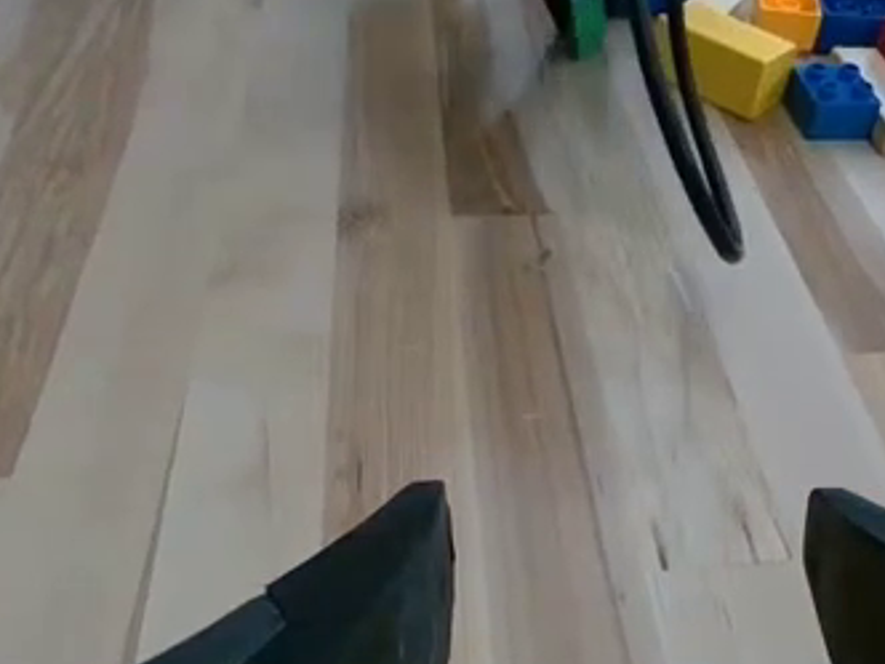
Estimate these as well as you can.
Operator: As viewed from the wrist camera, by how much is the yellow block at (742, 57) above or below the gripper's line?
Robot: Up 5.2 centimeters
Operator: My fingers need to get to the blue block at (830, 100). Left or right, up or down, forward or back, by how much each?
Robot: Right 11.5 centimeters / up 3.4 centimeters / forward 31.5 centimeters
Operator: What is the remaining forward travel for the fingers to reach the yellow block at (742, 57)?
Robot: About 32.7 centimeters
Operator: Which way is the yellow block at (742, 57) from the gripper, left or right?
Robot: Right
